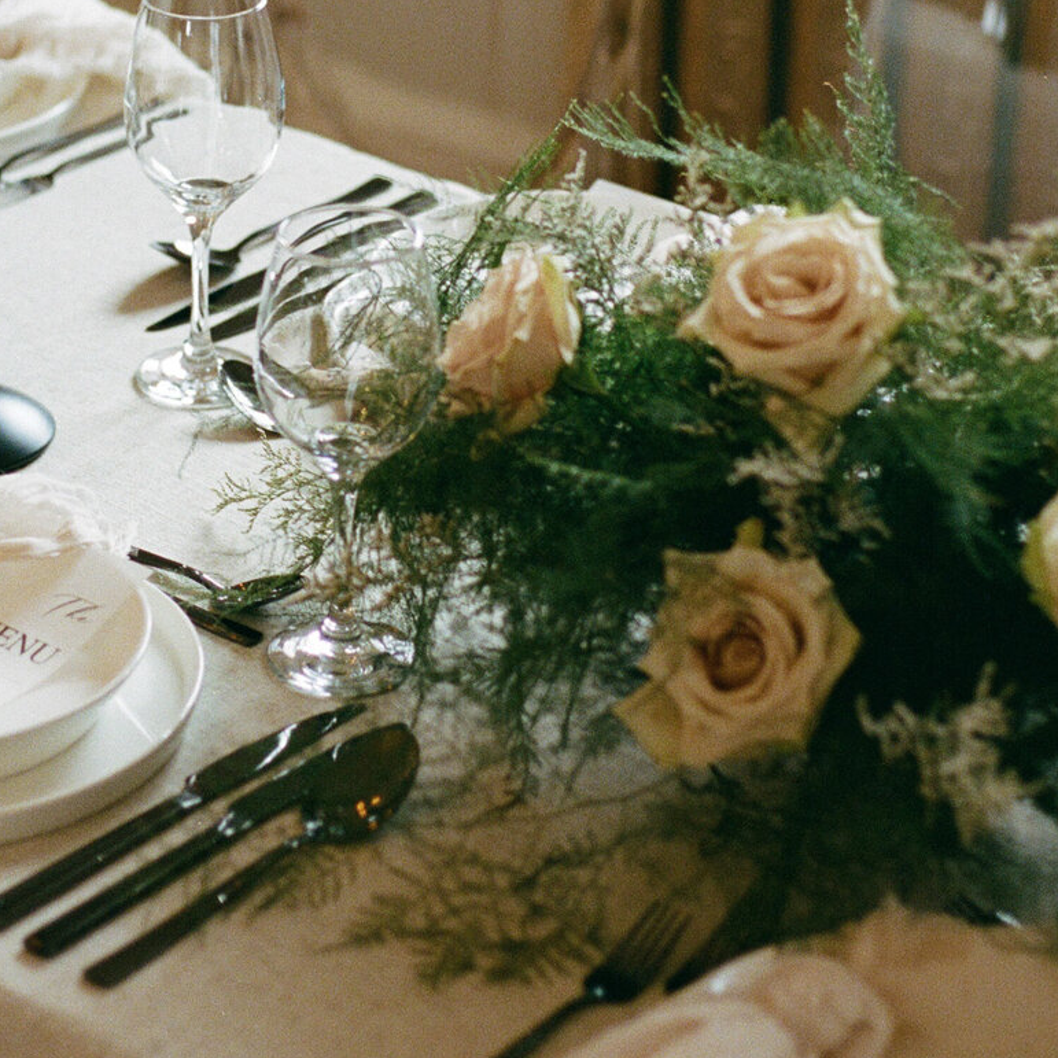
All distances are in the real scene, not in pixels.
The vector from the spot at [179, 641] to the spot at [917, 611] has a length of 0.4m.
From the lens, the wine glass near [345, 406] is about 1.8m away.
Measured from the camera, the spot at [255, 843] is 1.7m away.
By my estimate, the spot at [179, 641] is 1.8m from the camera.
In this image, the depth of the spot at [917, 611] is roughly 1.6m.
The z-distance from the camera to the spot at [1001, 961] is 1.6m.
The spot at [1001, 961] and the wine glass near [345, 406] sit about 0.4m from each other.
